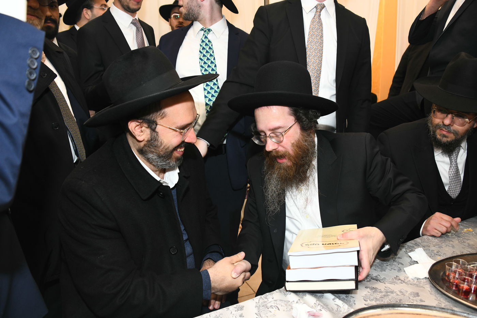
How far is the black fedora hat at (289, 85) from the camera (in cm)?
124.0
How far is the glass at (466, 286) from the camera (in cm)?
88.6
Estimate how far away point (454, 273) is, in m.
0.93
